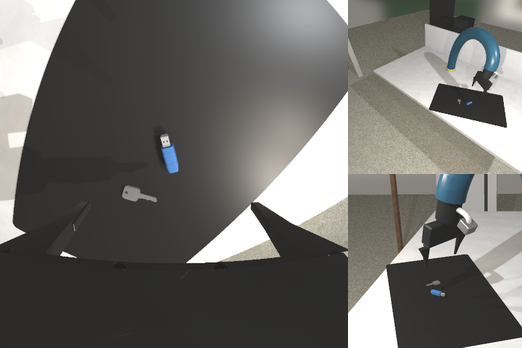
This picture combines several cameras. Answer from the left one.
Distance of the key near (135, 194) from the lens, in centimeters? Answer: approx. 28.5 centimeters
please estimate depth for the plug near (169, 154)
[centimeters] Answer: approx. 24.3 centimeters
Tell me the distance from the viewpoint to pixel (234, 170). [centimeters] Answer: approx. 26.9 centimeters
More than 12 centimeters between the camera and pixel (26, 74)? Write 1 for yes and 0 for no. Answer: 1
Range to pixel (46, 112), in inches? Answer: approx. 8.8 inches
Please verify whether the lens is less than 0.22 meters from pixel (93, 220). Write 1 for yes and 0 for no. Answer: 0
